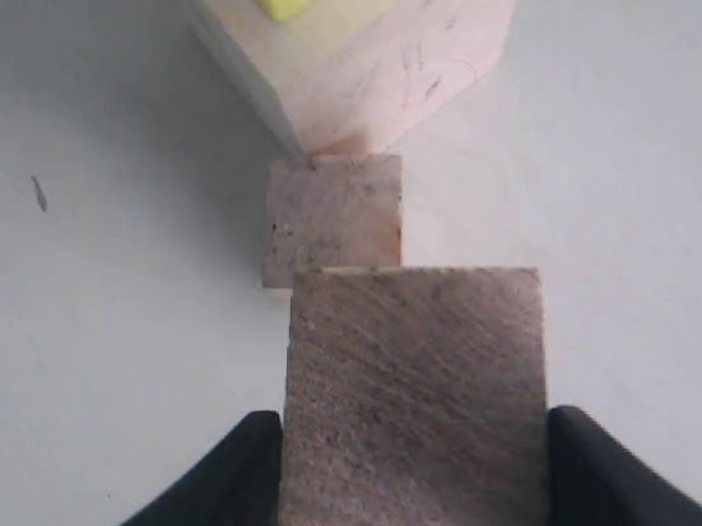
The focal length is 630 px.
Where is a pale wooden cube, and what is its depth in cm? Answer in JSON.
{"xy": [340, 77], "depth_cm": 15.3}
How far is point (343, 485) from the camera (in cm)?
10.4
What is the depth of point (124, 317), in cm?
21.2
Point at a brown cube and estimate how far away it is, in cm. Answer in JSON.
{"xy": [414, 419], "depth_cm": 10.6}
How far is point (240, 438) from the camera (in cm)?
10.4
